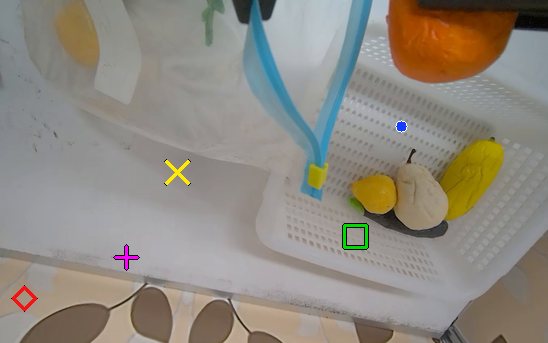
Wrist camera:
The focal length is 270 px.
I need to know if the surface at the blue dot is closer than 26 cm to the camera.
No
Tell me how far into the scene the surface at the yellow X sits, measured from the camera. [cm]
Around 39.3 cm.
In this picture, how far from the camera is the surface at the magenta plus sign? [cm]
45.0 cm.
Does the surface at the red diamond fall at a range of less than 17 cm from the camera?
No
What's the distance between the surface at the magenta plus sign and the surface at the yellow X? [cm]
roughly 18.4 cm
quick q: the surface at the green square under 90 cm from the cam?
Yes
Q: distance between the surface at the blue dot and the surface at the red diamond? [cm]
That's roughly 62.1 cm.
